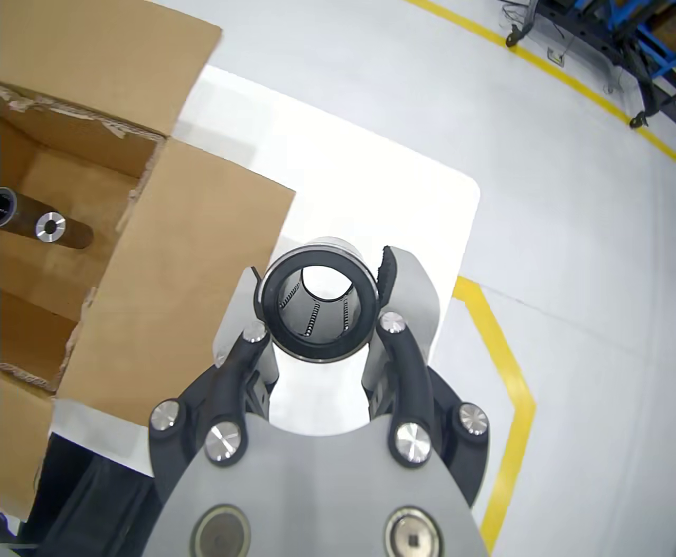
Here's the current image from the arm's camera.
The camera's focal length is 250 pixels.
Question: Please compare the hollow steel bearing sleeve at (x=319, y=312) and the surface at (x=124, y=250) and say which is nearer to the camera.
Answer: The hollow steel bearing sleeve at (x=319, y=312).

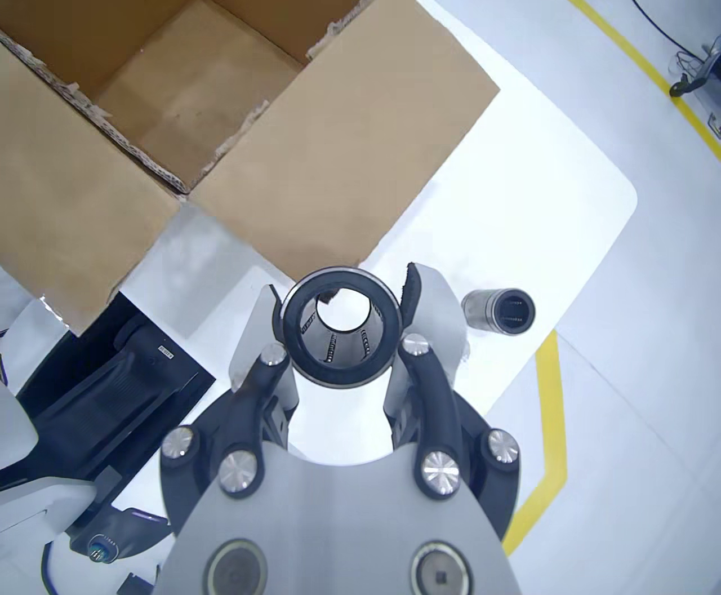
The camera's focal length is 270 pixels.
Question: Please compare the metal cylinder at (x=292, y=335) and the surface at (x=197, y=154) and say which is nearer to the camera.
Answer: The metal cylinder at (x=292, y=335).

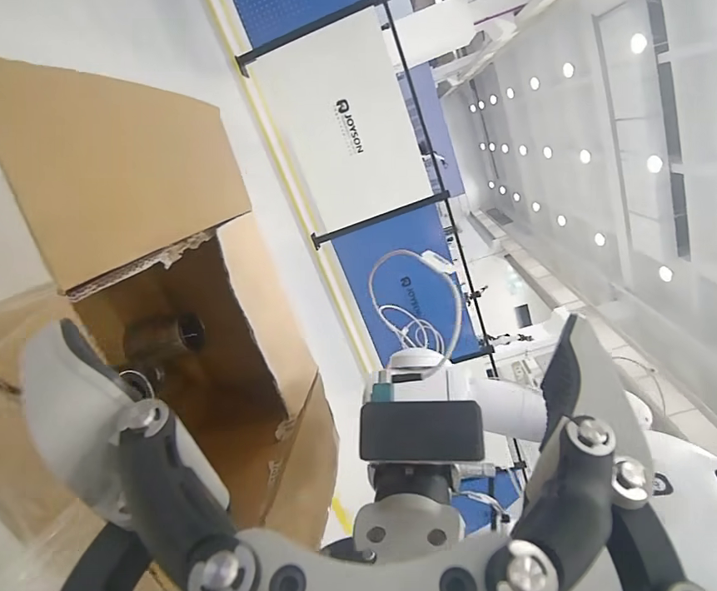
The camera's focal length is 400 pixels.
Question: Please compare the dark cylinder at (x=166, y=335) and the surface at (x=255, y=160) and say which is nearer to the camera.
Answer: The dark cylinder at (x=166, y=335).

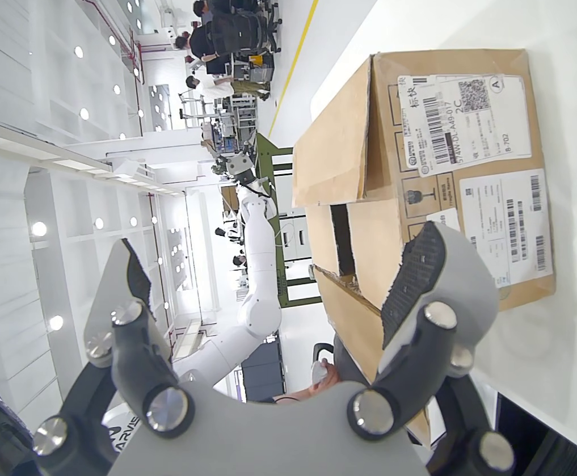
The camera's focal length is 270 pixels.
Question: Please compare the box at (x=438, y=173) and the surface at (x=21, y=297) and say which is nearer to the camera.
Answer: The box at (x=438, y=173).

